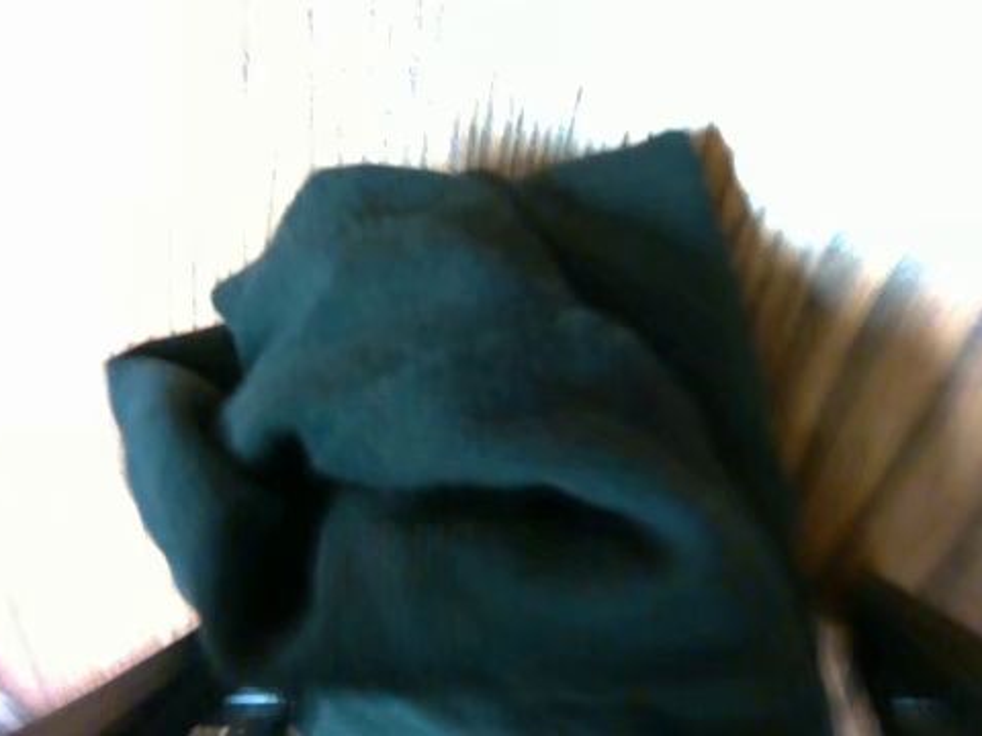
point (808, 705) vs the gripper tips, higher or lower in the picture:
lower
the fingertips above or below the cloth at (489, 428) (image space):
below
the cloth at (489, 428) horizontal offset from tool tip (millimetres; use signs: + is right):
-10
